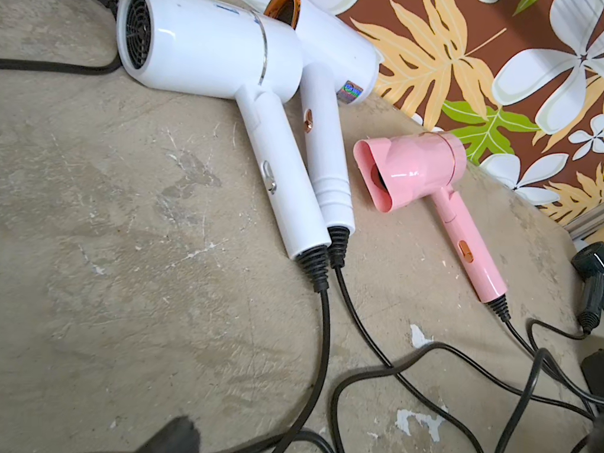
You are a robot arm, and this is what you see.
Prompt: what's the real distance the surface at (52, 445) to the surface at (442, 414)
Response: 25.0 centimetres.

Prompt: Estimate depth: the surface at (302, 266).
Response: 31.5 centimetres.

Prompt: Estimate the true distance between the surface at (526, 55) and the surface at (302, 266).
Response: 46.8 centimetres.

